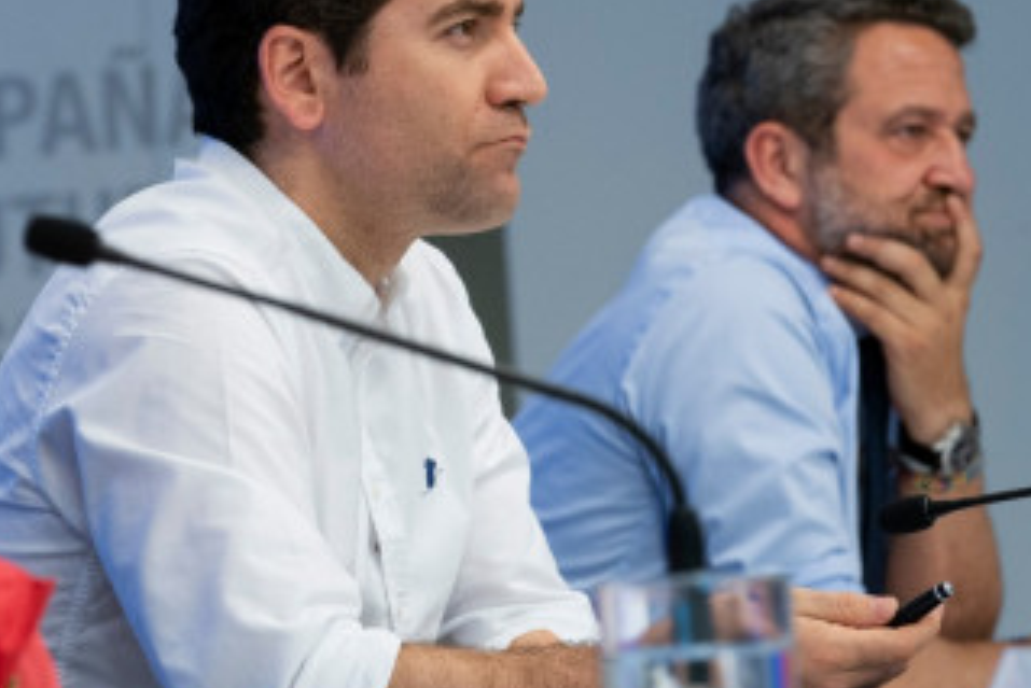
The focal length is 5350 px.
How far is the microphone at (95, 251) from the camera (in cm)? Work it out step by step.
Edge pixels: (42, 212), (706, 542)
Real size across the line of sight ≈ 43.5 cm
Size in pixels = √((706 - 42)² + (542 - 212)²) = 741 px
Depth = focal length · real size / size in pixels = 5350 · 43.5 / 741 = 314.1 cm
